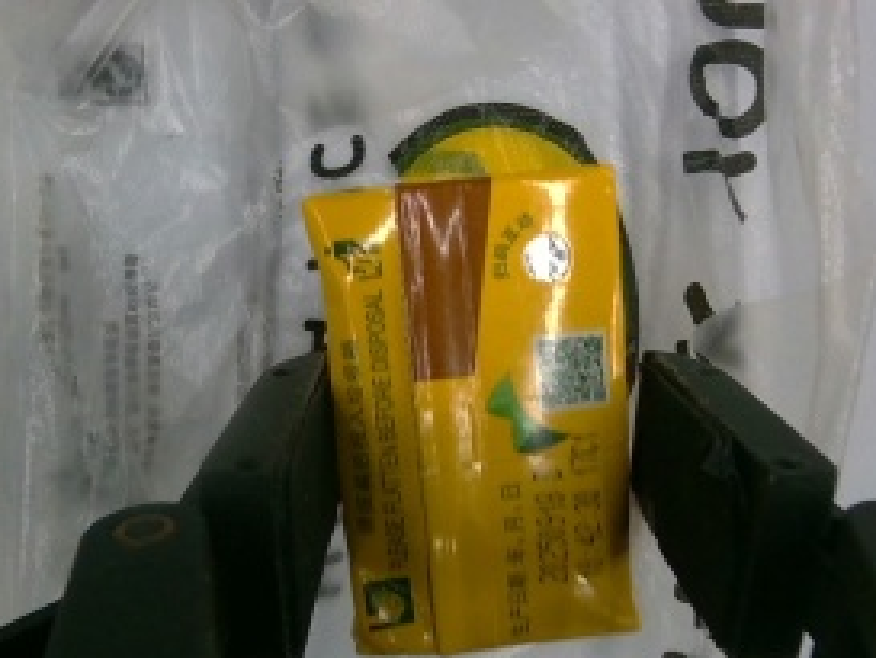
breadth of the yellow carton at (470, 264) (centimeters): 3
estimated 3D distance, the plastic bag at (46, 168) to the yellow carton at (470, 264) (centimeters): 15
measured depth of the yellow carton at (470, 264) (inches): 3
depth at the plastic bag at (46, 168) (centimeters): 17
